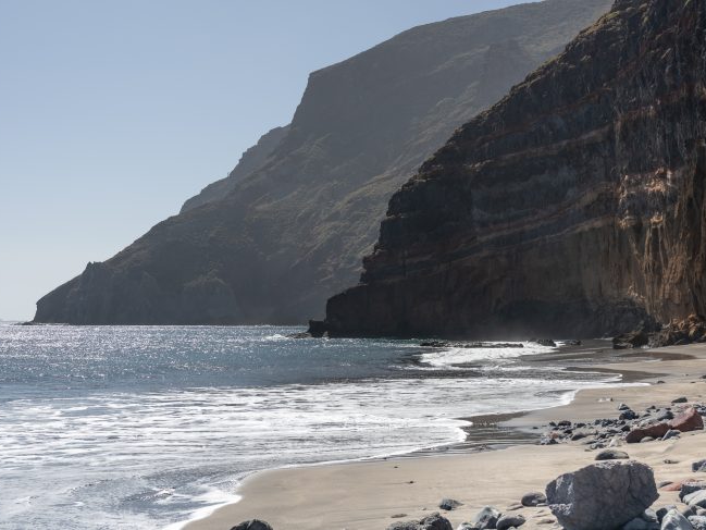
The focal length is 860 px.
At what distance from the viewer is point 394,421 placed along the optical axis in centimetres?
2754

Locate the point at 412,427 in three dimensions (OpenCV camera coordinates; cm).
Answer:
(180, 489, 2603)

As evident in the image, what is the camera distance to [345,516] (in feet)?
44.1

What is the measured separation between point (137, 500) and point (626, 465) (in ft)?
33.4

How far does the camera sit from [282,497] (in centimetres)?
1561

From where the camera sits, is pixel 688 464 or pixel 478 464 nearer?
pixel 688 464

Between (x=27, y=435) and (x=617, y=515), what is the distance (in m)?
21.3

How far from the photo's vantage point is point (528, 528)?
9.71m

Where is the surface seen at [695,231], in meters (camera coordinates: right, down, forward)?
(23.95, -2.36, 60.45)

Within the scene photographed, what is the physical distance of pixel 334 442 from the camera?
23044 mm

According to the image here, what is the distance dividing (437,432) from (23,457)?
11.0m

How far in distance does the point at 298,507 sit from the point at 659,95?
240 feet

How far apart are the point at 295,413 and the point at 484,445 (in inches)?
455

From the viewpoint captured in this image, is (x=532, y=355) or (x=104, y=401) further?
(x=532, y=355)

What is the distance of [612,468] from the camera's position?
8.65 metres

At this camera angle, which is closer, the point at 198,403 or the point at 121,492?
the point at 121,492

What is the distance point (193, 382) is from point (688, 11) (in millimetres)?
51817

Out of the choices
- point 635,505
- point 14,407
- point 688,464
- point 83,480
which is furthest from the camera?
point 14,407

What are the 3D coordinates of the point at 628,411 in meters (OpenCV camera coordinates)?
(7.08, 3.78, 22.23)

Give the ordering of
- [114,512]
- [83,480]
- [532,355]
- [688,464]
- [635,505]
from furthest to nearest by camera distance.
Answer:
[532,355] → [83,480] → [114,512] → [688,464] → [635,505]

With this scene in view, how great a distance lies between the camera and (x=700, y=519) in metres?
8.35

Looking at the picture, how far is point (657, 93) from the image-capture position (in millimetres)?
79797

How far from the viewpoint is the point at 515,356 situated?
72.9 meters
